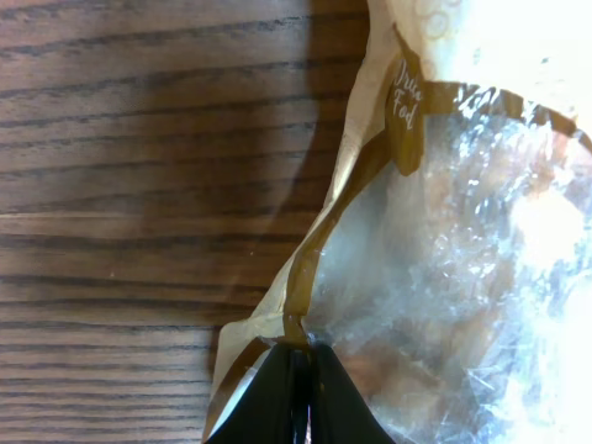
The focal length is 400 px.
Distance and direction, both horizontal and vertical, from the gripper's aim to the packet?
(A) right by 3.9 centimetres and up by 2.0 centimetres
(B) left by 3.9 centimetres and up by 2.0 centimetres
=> A
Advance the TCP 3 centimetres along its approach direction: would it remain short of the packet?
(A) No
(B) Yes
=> A
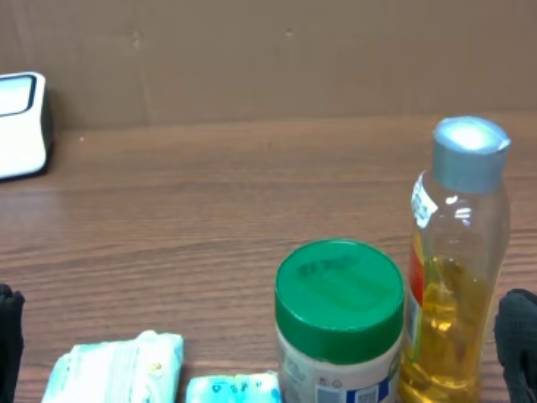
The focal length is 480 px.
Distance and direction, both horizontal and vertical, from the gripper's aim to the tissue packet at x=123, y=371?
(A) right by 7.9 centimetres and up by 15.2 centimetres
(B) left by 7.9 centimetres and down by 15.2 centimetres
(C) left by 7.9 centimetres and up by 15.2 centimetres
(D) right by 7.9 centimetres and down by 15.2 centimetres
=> B
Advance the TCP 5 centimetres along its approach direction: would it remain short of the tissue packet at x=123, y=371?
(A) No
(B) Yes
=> B
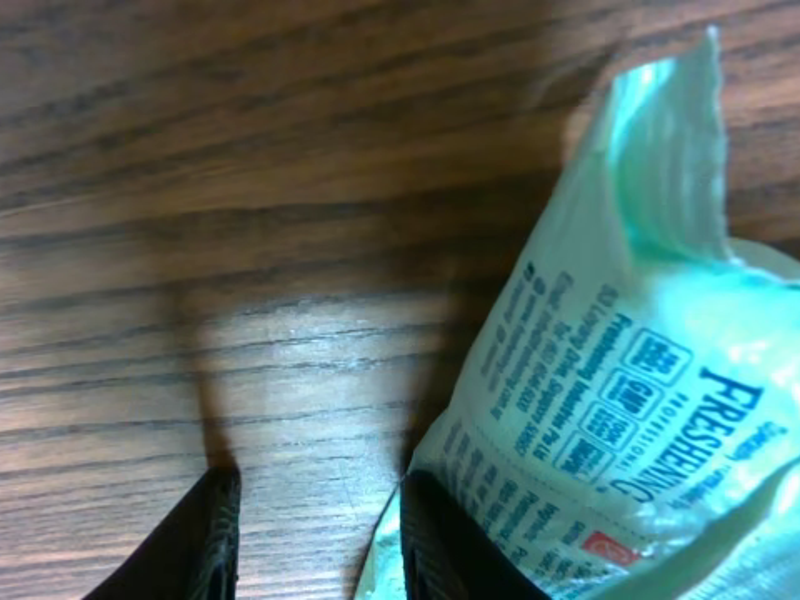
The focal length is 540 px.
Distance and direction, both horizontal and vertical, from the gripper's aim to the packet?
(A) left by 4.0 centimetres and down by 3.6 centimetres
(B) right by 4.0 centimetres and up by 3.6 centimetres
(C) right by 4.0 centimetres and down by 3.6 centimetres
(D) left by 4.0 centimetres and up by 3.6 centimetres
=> B
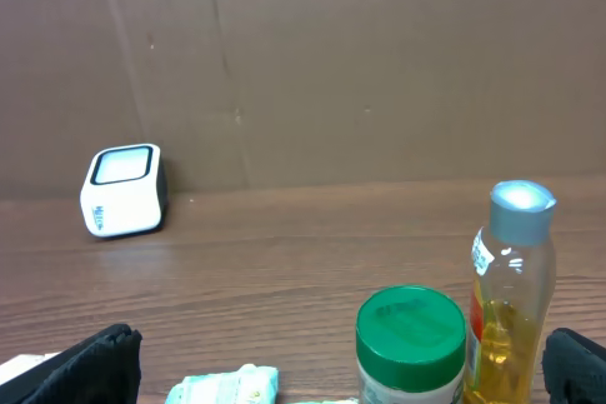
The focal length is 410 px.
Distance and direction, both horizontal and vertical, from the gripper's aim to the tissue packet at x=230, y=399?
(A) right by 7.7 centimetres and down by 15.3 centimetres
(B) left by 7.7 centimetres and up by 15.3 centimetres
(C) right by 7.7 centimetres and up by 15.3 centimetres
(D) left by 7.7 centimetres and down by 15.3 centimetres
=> D
